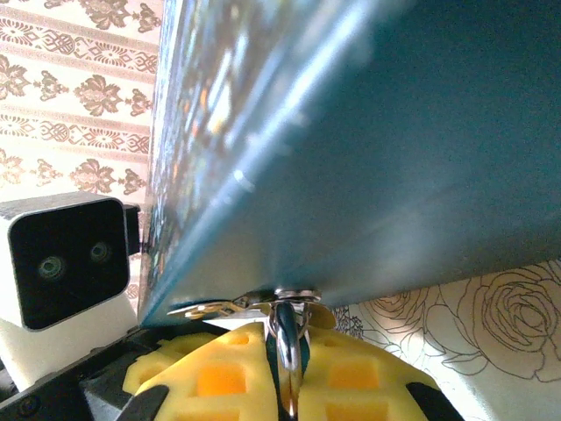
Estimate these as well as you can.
Which one is more in the foreground, the surface at (250,380) or the surface at (110,392)? surface at (250,380)
Checking: how far is the surface at (526,405) from my camera right now? [centimeters] Leave out the unit. 7.3
Based on this photo, what's the distance between the surface at (110,392) and the surface at (282,293)? [centimeters] Leave out the unit. 6.9
What is the distance between the surface at (65,208) and the surface at (526,405), measured point to point? [centimeters] Leave out the unit. 14.5
Guess how far the surface at (230,289) is from the lens. [centimeters] Leave out the unit. 8.3
